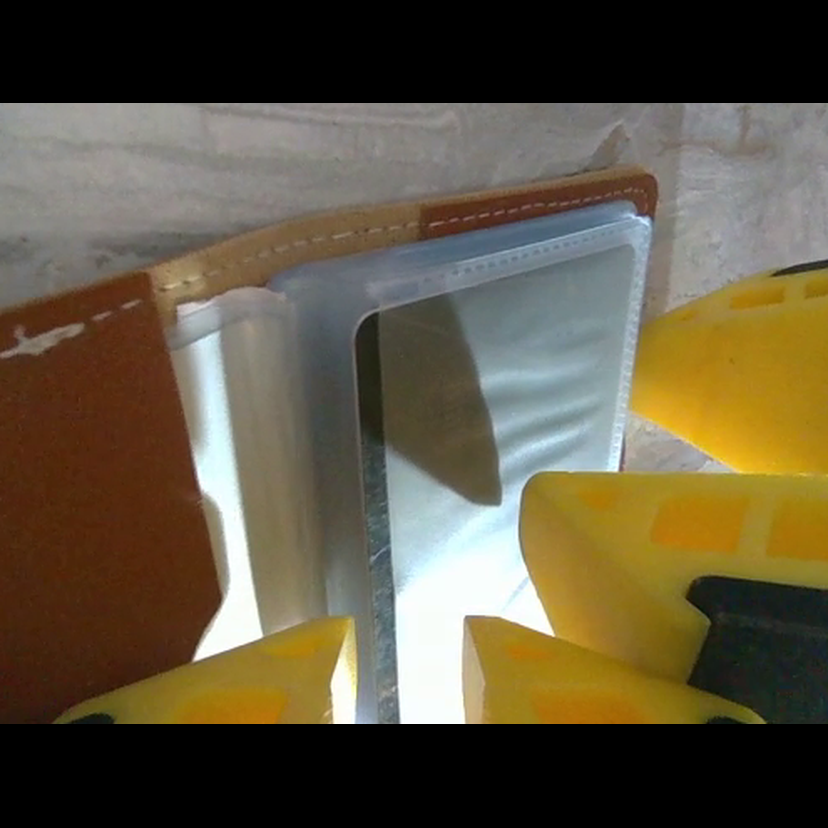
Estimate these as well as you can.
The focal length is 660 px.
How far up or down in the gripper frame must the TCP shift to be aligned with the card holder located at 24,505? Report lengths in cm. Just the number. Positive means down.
-3.7
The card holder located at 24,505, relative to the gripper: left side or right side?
left
